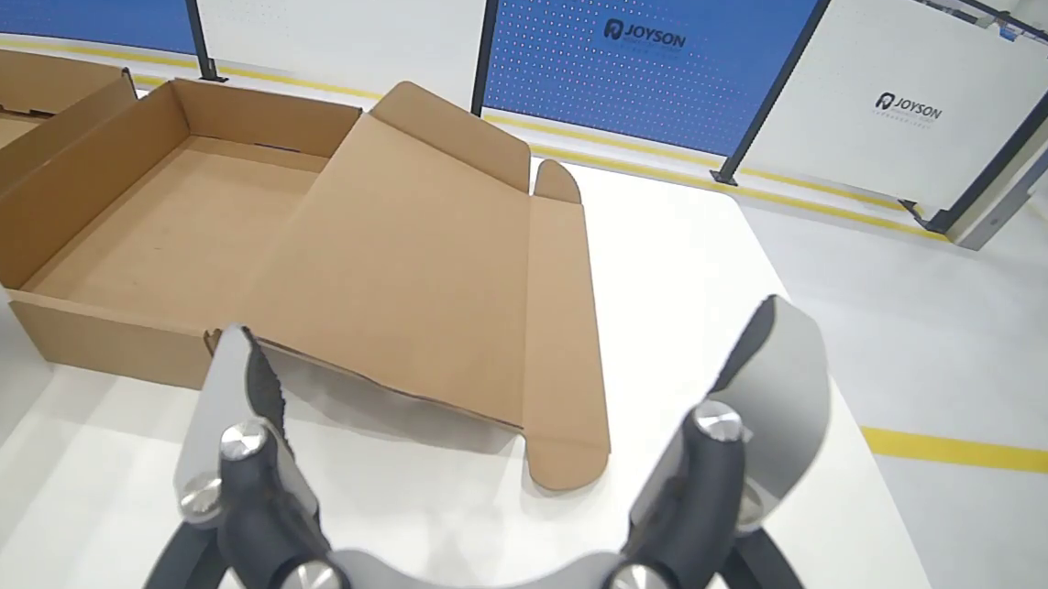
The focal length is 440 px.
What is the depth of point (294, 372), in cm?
31.3
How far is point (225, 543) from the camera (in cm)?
6.8
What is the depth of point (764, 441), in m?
0.079
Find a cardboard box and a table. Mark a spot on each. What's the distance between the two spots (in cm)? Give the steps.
Cardboard box: at (446, 276), depth ≈ 36.3 cm
Table: at (80, 477), depth ≈ 24.3 cm
Gap across the image ≈ 24.3 cm
Depth gap = 36.3 − 24.3 = 12.0 cm
Total distance = √(gap across the image² + depth gap²) = √(24.3² + 12.0²) = 27.1 cm
